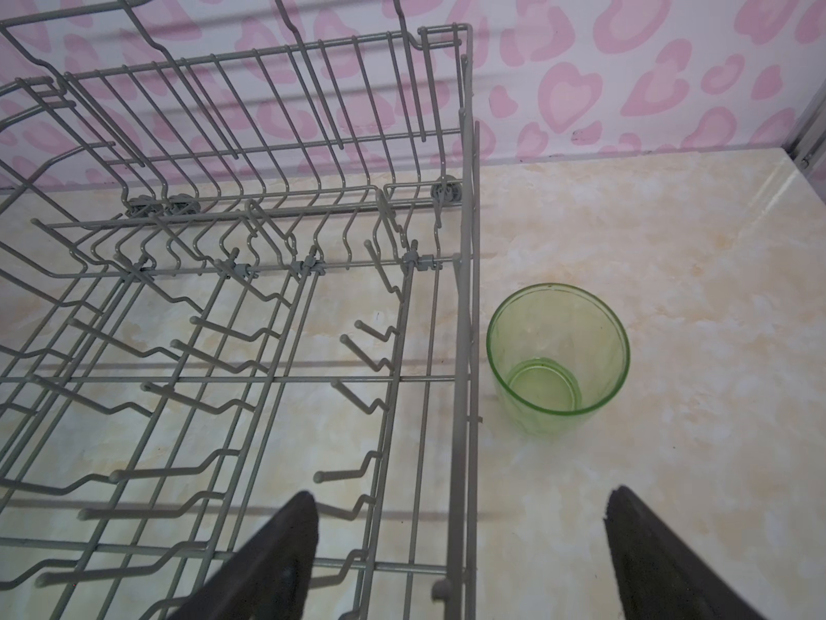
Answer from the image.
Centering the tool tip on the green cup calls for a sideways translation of eight centimetres to the right.
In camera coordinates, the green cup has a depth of twenty-eight centimetres.
